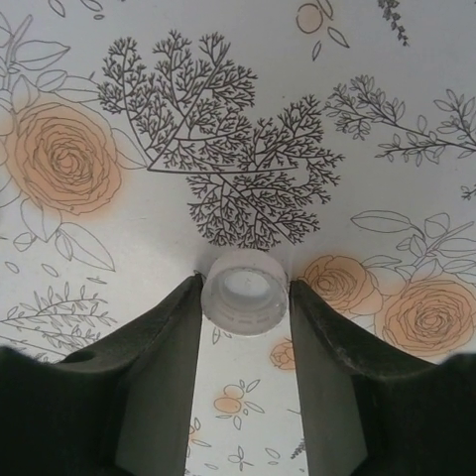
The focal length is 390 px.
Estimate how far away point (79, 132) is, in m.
0.13
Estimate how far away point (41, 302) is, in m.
0.16
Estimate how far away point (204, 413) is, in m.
0.19
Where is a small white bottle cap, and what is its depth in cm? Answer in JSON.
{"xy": [244, 295], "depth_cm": 14.3}
